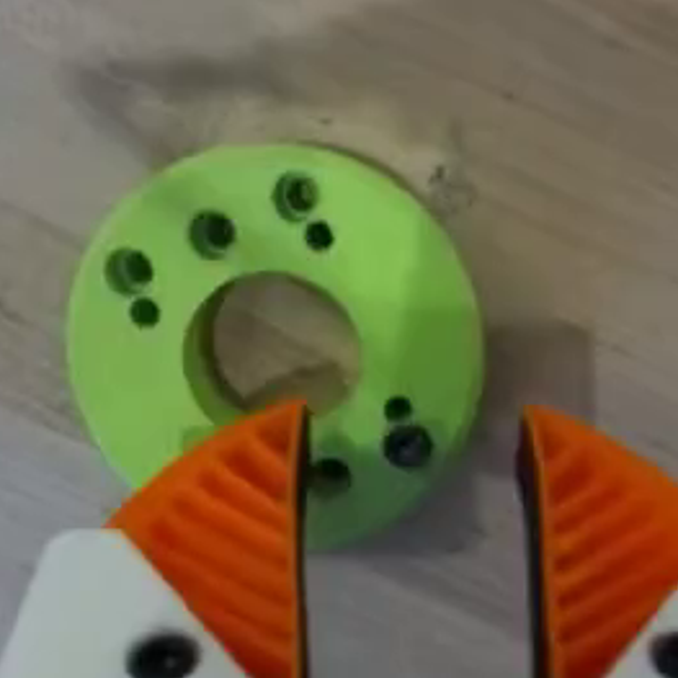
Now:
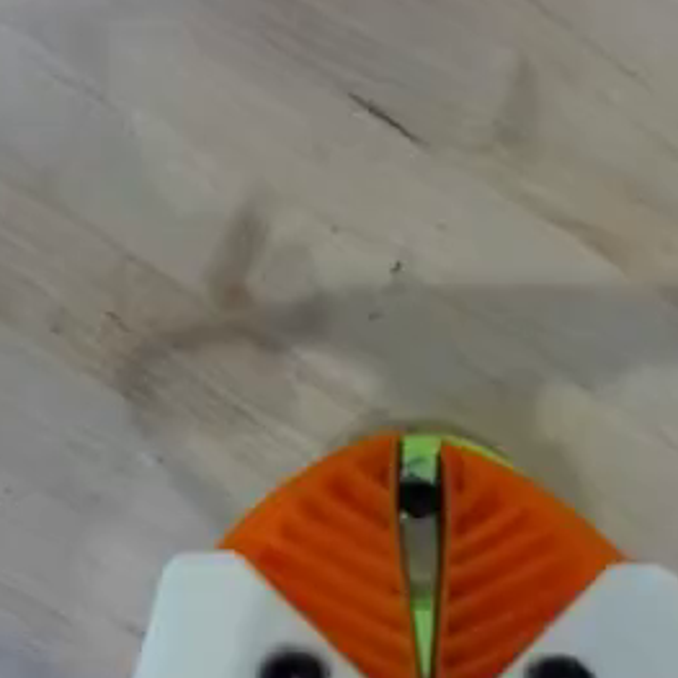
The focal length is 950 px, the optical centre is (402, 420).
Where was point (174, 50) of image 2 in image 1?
out of view
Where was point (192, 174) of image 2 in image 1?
[75, 54]
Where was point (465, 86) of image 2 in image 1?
out of view
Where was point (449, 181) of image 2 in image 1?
[511, 8]
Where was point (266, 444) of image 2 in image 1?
hidden
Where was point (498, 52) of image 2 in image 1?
out of view
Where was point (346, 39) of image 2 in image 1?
out of view
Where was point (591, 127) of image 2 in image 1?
out of view
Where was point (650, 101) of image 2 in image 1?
out of view
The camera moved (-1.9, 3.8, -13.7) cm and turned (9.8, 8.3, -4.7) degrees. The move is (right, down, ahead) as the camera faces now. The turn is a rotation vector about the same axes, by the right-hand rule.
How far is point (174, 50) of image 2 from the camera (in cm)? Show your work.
Match in image 1: out of view, so can't triangulate
Depth ≈ 33.4 cm
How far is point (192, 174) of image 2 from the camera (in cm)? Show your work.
Match in image 1: (75, 54)
Lens distortion: small
With the camera's turn undone = (75, 54) rotated by (-9.8, -8.3, 4.7) degrees = (-40, 184)
Shift in x = -40 − 192 = -232 px
Pixels from centre = -40 − 402 = -442 px
Depth = (focal length × move right − pixels from centre × move ahead) / shift = (950 × (-1.9) − (-442) × (-13.7)) / (-232) = (-1805 − 6055.4) / (-232) = -7860.4 / (-232) = 33.9 cm
